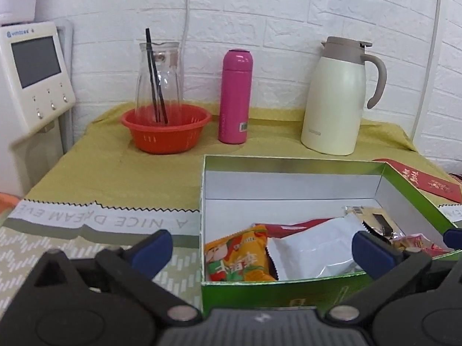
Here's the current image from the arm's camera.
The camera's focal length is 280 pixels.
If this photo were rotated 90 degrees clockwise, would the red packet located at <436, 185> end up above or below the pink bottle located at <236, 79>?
below
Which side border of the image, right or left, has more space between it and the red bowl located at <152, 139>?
right
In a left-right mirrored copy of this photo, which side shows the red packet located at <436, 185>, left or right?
left
